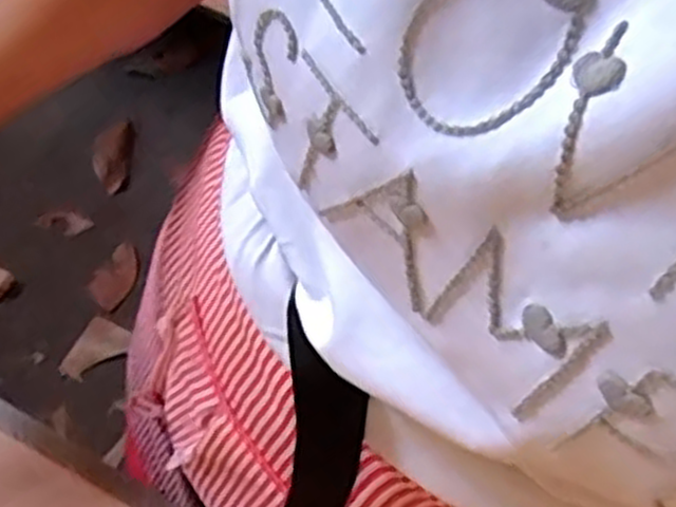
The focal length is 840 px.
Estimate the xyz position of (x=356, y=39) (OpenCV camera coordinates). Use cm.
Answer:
(0.4, -5.5, 21.6)

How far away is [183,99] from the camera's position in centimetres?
151.9

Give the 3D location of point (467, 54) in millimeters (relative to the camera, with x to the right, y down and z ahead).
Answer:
(29, -47, 204)

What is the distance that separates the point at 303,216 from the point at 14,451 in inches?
12.46

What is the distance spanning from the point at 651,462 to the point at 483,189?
73 mm

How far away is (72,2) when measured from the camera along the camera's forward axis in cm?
43.5

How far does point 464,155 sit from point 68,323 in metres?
1.277

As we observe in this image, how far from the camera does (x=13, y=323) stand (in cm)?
136.3

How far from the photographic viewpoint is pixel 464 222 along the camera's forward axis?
214 millimetres

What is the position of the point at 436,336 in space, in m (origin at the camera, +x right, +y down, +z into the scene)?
(0.025, 0.023, 0.244)

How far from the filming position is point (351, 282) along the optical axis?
0.958 ft

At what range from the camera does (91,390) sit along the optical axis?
51.69 inches

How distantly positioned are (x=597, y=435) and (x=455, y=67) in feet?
0.307

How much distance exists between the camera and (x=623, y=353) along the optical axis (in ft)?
0.665

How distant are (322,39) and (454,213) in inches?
2.28

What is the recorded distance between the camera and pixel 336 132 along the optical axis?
0.230 meters

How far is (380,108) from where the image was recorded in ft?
0.712
